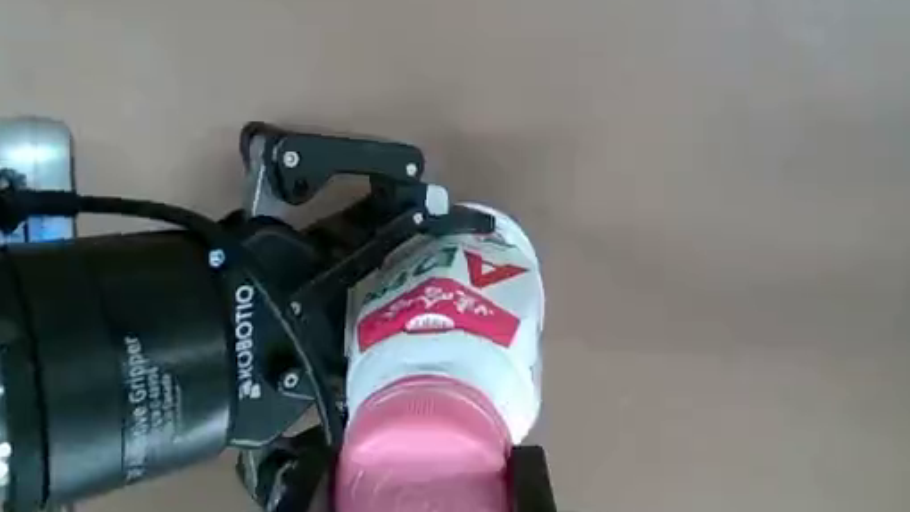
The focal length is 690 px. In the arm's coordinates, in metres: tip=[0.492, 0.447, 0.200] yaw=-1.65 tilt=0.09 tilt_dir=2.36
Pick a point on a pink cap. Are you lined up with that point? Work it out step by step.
Pink cap: at (423, 502)
Spot straight below the gripper: (428, 473)
Gap right in the image: about 0.000 m
Gap up in the image: about -0.002 m
Image right, in the arm's axes = (cos(yaw), sin(yaw)) = (cos(-1.65), sin(-1.65)) = (-0.079, -0.997)
Image up, in the arm's axes = (-sin(yaw), cos(yaw)) = (0.997, -0.079)
Move = gap right * image right + gap up * image up = 0.000 * (-0.079, -0.997) + (-0.002) * (0.997, -0.079) = (-0.002, 0.000) m
Goal = tip + move = (0.492, 0.447) + (-0.002, 0.000) = (0.490, 0.447) m
Distance to move = sqrt((-0.002)^2 + 0.000^2) = 0.002 m
Lined up (within 0.02 m)? 0.002 < 0.02, so yes
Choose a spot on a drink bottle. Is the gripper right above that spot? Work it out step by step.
Drink bottle: at (448, 302)
Spot straight below the gripper: (428, 473)
Gap right in the image: about 0.001 m
Gap up in the image: about 0.026 m
Image right, in the arm's axes = (cos(yaw), sin(yaw)) = (cos(-1.65), sin(-1.65)) = (-0.079, -0.997)
Image up, in the arm's axes = (-sin(yaw), cos(yaw)) = (0.997, -0.079)
Move = gap right * image right + gap up * image up = 0.001 * (-0.079, -0.997) + 0.026 * (0.997, -0.079) = (0.026, -0.003) m
Goal = tip + move = (0.492, 0.447) + (0.026, -0.003) = (0.518, 0.444) m
Distance to move = sqrt(0.026^2 + (-0.003)^2) = 0.026 m
Lined up (within 0.02 m)? 0.026 >= 0.02, so no
